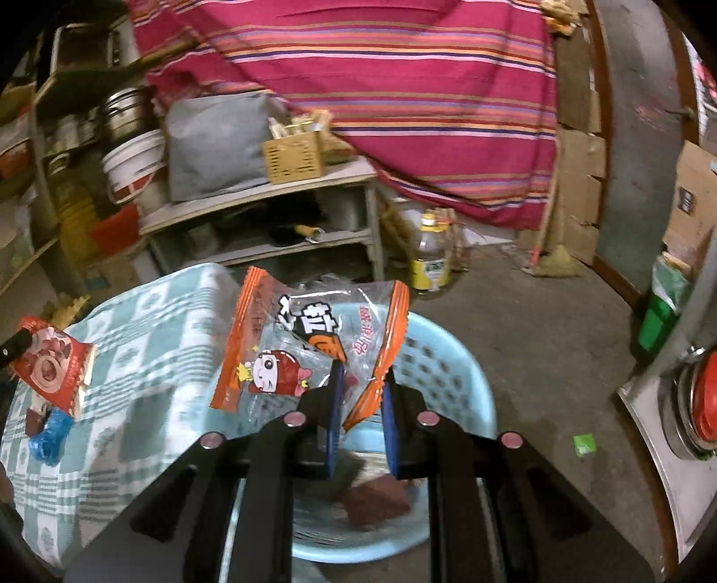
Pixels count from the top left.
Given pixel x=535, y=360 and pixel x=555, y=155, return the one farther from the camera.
Pixel x=555, y=155.
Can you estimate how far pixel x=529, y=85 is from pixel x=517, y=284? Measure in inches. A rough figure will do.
37 inches.
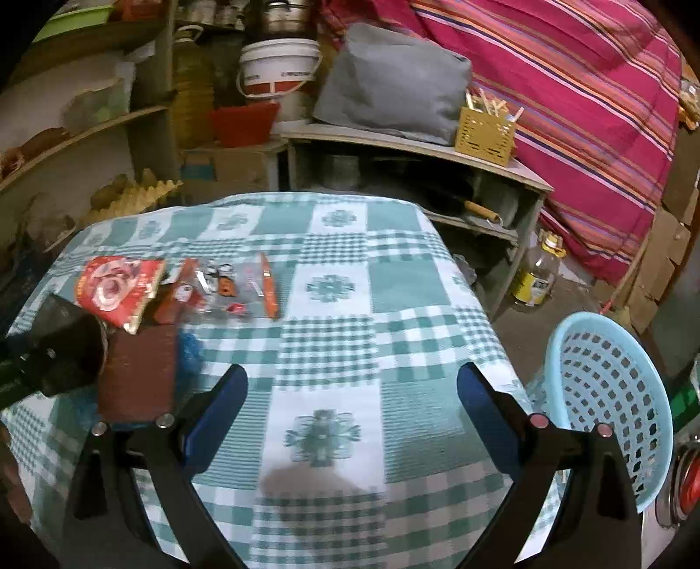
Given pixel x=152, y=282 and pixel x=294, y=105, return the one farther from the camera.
Pixel x=294, y=105.
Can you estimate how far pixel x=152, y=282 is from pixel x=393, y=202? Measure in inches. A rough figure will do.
15 inches.
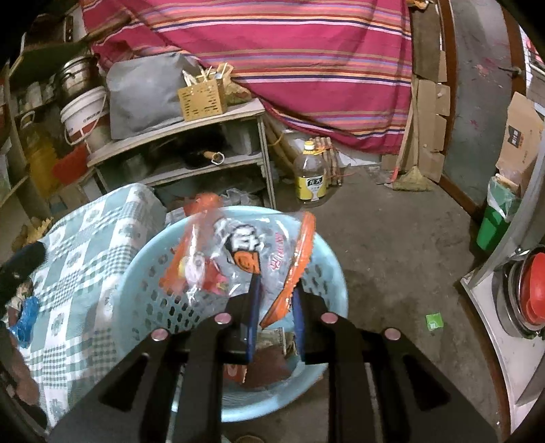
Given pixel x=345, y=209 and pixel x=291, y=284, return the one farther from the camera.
Pixel x=345, y=209.
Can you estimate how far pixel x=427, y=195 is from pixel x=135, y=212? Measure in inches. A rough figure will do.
58 inches.
